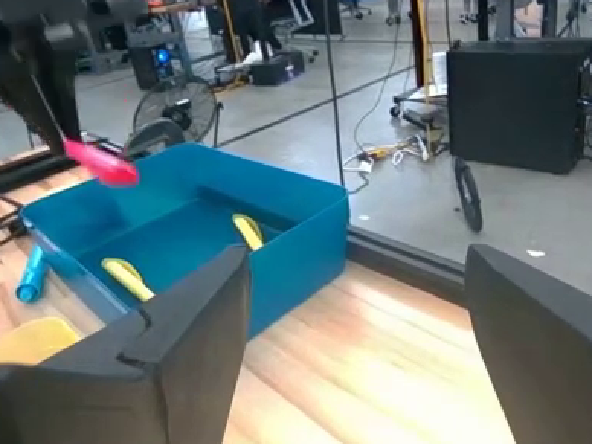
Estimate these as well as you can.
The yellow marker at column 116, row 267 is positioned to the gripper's left.
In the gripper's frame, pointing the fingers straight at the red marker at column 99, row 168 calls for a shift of 14.7 centimetres to the left and 4.6 centimetres down.
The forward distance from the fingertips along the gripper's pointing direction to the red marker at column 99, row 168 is 20.1 centimetres.
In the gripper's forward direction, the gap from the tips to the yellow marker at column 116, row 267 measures 28.0 centimetres.
